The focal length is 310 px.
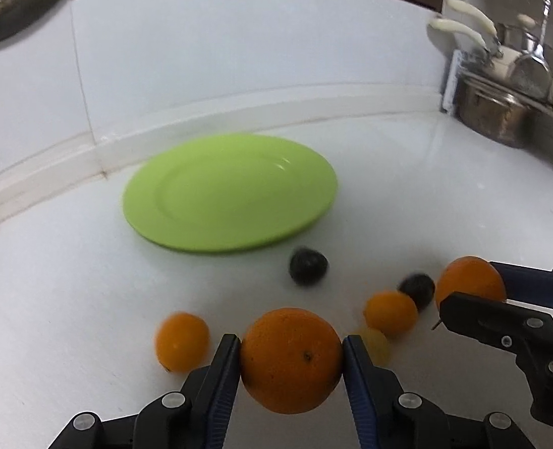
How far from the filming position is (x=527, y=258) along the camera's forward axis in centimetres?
25.0

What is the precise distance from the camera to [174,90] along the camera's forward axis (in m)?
0.377

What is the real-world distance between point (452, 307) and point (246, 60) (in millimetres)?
411

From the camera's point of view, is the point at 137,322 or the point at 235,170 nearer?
the point at 137,322

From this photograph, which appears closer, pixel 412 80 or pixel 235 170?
pixel 235 170

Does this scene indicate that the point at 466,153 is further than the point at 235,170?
Yes

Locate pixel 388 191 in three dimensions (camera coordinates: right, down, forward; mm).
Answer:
(125, -40, 332)

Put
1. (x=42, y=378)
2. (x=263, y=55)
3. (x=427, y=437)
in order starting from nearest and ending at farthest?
(x=427, y=437), (x=42, y=378), (x=263, y=55)

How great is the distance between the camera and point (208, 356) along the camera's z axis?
0.176 meters

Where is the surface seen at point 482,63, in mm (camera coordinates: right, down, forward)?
(454, -387, 520)

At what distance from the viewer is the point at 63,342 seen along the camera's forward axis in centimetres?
17.7

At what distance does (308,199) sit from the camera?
289mm

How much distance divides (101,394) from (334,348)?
153mm

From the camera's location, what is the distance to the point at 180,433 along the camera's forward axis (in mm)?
63

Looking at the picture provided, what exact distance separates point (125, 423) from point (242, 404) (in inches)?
3.99

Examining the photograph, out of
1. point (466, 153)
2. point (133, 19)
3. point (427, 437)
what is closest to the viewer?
point (427, 437)

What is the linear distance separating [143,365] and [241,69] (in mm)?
393

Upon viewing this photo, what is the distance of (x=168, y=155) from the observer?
1.168 feet

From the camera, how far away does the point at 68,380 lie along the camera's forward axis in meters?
0.155

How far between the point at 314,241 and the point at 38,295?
255 mm

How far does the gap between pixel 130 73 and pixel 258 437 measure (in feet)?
1.332

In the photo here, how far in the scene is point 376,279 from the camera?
0.751 feet

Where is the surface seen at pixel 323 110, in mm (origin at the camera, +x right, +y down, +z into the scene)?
(77, -195, 498)
